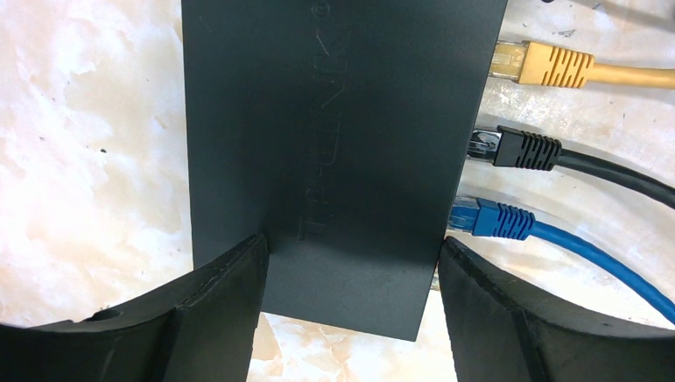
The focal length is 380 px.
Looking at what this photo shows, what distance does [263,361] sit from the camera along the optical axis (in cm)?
21.4

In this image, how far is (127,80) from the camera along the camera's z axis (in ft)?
0.531

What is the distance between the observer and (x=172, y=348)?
7.1cm

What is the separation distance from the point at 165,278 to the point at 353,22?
16.1 cm

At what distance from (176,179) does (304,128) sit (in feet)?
0.261

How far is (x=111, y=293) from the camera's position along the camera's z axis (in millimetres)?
212

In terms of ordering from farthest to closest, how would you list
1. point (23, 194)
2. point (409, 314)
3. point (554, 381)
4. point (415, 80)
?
point (23, 194) > point (409, 314) > point (415, 80) > point (554, 381)

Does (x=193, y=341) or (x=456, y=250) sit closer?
(x=193, y=341)

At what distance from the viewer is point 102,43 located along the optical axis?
157 millimetres

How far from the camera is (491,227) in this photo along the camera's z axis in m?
0.144

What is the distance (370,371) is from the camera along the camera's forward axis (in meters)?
0.204

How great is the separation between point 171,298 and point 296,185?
0.208 ft

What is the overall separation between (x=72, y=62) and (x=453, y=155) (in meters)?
0.161

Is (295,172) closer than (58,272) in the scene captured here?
Yes

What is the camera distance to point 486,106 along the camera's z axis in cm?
14.3

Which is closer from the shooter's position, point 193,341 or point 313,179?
point 193,341

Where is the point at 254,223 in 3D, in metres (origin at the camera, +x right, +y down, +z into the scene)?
(-0.032, 0.013, 0.148)

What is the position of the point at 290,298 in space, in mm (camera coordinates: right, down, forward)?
(-20, 45, 159)

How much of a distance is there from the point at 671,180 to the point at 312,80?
143 millimetres

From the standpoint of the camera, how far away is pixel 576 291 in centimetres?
16.6

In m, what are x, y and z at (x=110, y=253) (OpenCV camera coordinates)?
(-0.119, 0.033, 0.200)

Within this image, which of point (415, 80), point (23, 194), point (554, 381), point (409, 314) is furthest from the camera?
point (23, 194)

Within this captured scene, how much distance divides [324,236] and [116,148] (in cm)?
10.7
